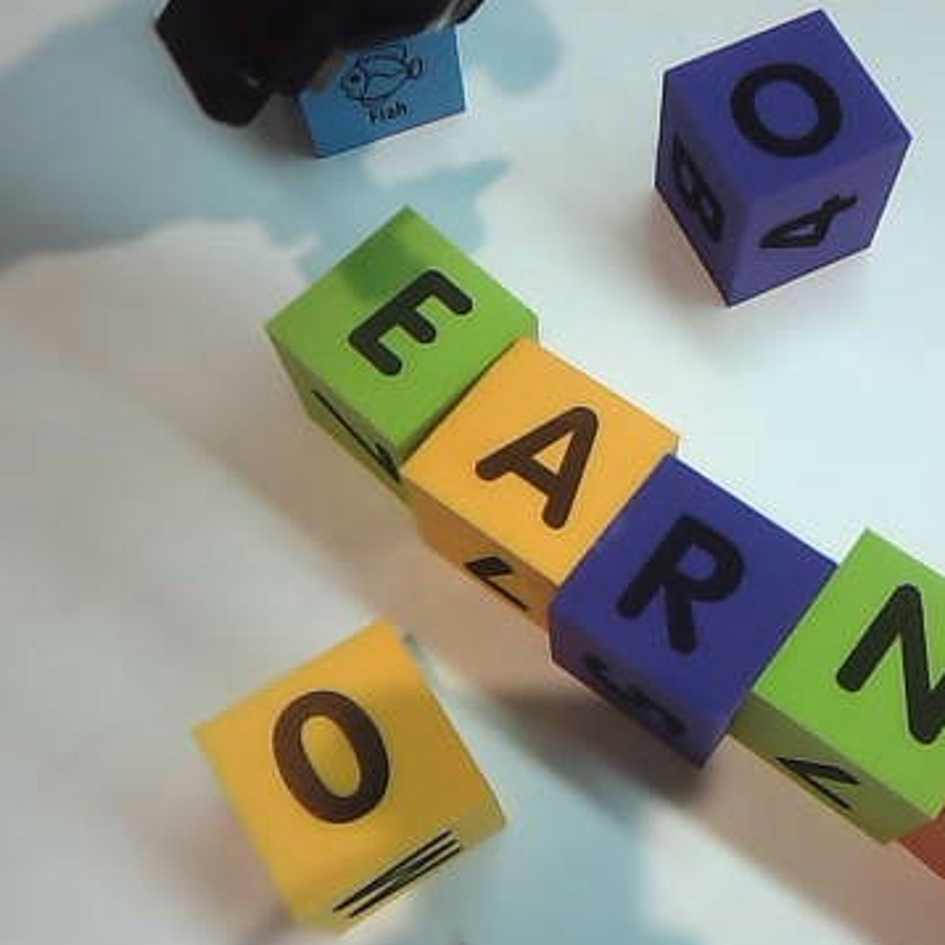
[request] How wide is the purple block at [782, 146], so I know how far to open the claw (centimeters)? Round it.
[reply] It measures about 7cm.
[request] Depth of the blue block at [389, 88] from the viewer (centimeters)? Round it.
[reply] That's 36cm.
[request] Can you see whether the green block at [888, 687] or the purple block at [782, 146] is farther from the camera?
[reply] Looks like the purple block.
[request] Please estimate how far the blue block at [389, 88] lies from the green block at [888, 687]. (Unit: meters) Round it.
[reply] Looks like 0.24m.
